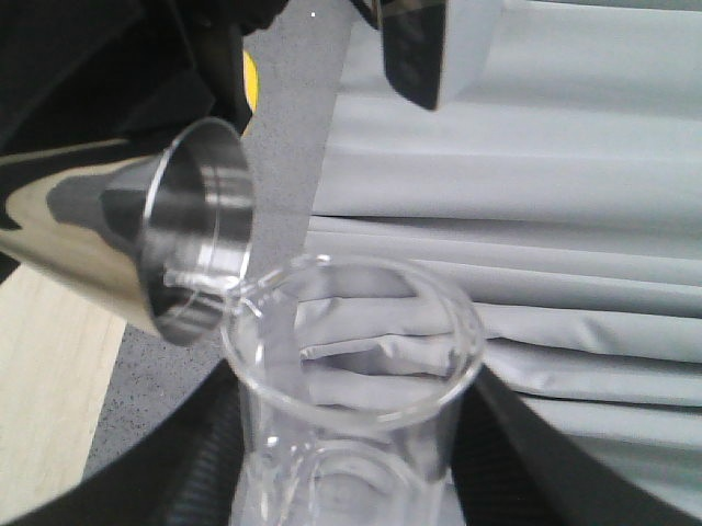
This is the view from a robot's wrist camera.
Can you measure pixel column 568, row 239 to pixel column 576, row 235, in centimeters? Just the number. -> 1.1
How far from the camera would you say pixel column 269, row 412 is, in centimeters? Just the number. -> 9.4
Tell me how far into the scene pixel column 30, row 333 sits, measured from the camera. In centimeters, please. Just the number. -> 26.6
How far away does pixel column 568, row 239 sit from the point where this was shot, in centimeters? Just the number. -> 65.6
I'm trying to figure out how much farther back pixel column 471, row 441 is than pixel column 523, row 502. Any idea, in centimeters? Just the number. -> 2.5
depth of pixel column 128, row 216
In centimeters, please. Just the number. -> 8.8
